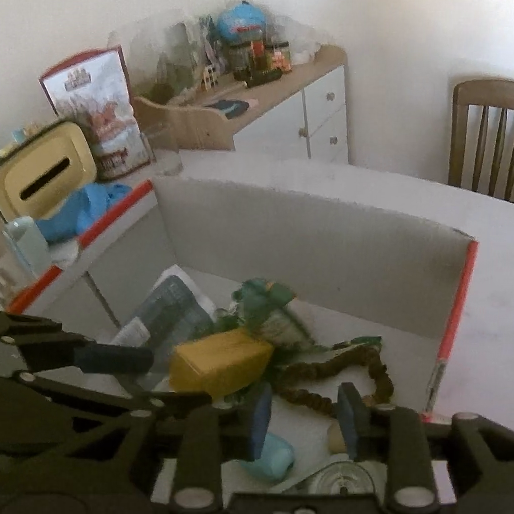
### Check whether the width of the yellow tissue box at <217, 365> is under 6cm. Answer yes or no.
yes

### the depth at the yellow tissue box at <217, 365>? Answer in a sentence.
Looking through the camera, the yellow tissue box at <217, 365> is about 21.9cm away.

